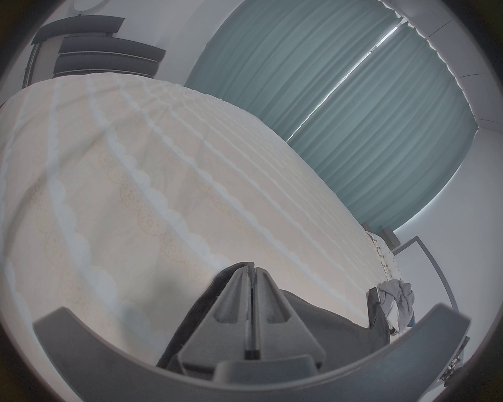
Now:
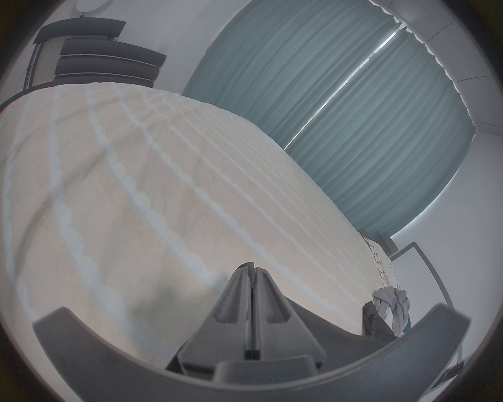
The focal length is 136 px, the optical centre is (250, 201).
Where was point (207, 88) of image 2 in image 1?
[207, 82]
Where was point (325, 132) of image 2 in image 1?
[327, 125]
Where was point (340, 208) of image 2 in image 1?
[343, 202]
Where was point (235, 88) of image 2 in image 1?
[235, 82]
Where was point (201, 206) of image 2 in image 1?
[204, 187]
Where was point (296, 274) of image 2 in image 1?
[305, 261]
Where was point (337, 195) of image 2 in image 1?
[339, 189]
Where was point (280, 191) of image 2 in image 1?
[284, 179]
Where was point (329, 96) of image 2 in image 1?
[330, 89]
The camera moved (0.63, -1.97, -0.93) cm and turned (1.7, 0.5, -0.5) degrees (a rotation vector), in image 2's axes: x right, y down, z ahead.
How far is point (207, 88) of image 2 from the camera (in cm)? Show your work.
Match in image 1: (207, 82)
Lens distortion: too large to triangulate
Depth by eye ≈ 141.7 cm
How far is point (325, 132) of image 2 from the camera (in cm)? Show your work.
Match in image 1: (327, 125)
Lens distortion: too large to triangulate
Depth by eye ≈ 116.2 cm
